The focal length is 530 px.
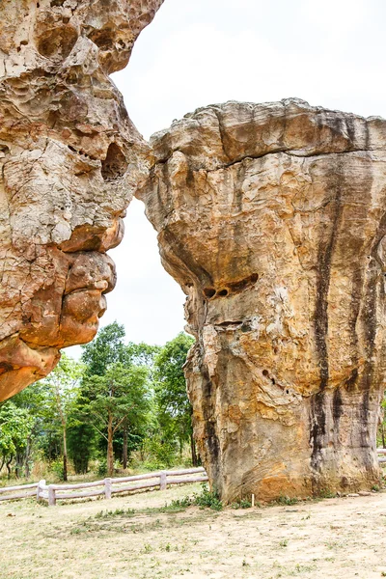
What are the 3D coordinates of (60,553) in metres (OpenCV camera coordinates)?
(-2.32, 4.62, 9.26)

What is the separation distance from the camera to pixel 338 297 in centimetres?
1328

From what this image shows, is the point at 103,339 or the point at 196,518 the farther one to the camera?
the point at 103,339

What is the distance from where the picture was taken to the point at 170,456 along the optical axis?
26.8 meters

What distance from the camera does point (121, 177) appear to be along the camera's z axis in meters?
6.16

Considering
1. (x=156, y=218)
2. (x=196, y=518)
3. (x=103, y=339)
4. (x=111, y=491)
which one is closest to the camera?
(x=196, y=518)

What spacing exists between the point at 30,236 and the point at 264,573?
5.22 meters

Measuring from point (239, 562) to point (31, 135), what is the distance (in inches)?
251

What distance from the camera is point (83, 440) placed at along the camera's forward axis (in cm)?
2919

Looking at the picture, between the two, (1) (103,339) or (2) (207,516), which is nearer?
(2) (207,516)

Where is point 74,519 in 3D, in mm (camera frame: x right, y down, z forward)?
(-2943, 5731, 13180)

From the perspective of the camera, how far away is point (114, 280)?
6.02 metres

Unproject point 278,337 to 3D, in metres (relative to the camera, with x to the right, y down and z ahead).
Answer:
(2.06, 1.15, 12.76)

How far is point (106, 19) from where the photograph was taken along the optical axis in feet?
21.3

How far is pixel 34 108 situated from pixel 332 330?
9617mm

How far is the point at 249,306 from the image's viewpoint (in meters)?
13.2

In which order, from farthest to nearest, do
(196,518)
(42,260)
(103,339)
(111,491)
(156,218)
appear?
(103,339) > (111,491) > (156,218) > (196,518) > (42,260)

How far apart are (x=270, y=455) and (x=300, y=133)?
26.0 feet

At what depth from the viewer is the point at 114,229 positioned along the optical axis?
5.98 meters

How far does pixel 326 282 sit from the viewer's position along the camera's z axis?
13266mm

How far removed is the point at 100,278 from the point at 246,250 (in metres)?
8.18

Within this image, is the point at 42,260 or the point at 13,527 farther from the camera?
the point at 13,527

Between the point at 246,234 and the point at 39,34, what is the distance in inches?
316
